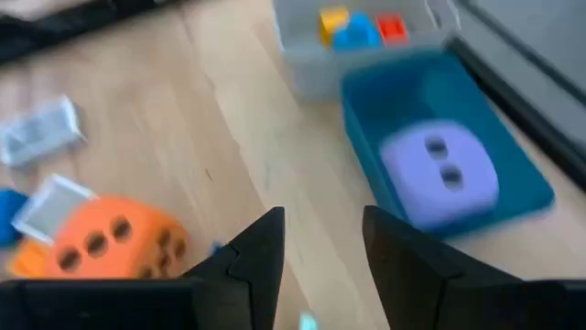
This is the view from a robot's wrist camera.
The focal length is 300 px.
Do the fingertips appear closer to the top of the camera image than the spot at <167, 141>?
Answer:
no
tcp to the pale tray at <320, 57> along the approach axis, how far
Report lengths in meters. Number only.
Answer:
0.225
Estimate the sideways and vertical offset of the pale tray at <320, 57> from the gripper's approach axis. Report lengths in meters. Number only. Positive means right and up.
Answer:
[0.016, 0.054]
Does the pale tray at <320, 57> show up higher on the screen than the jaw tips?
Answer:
yes
